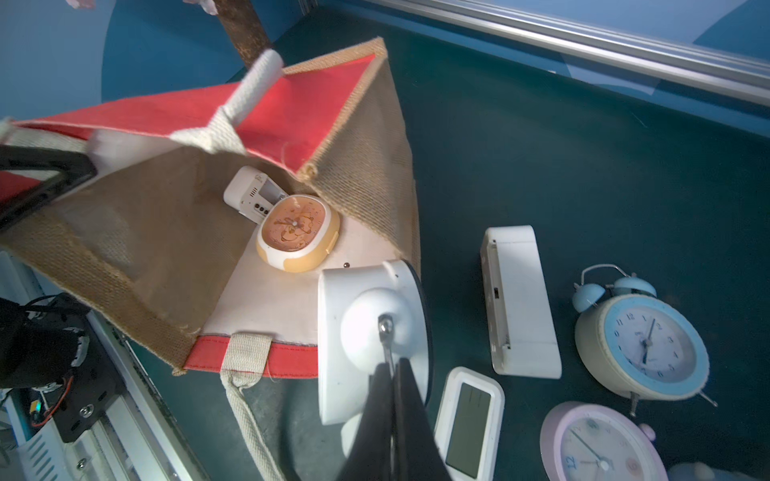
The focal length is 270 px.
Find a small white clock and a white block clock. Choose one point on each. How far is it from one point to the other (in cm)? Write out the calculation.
Small white clock: pixel (254, 196), depth ≈ 34.3 cm
White block clock: pixel (518, 303), depth ≈ 26.5 cm
Gap in the image plane ≈ 31.7 cm
Depth gap = 34.3 − 26.5 = 7.8 cm
Straight-line distance = √(gap in the image plane² + depth gap²) = √(31.7² + 7.8²) = 32.6 cm
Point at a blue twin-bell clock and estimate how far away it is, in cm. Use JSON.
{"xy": [650, 346], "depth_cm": 25.4}
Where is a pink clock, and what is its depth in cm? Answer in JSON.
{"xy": [596, 441], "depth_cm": 24.4}
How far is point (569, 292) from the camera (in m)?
0.326
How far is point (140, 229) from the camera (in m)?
0.251
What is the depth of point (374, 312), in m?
0.103
